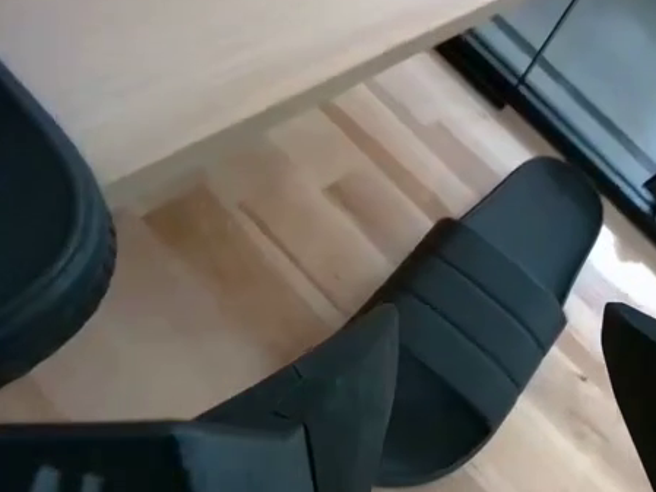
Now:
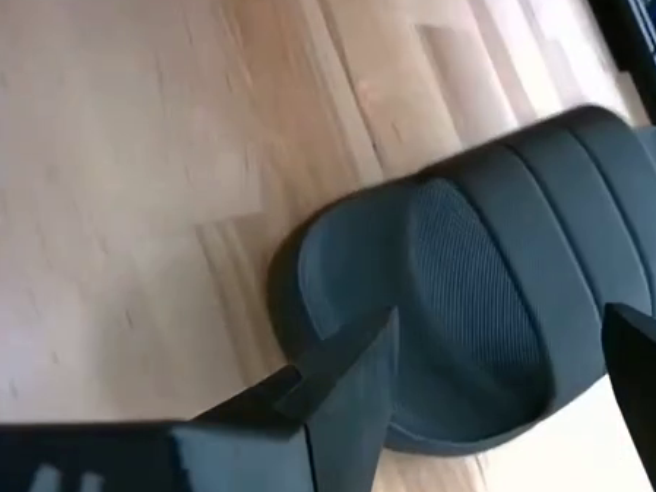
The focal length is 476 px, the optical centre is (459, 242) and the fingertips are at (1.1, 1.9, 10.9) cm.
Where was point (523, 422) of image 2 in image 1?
[480, 440]
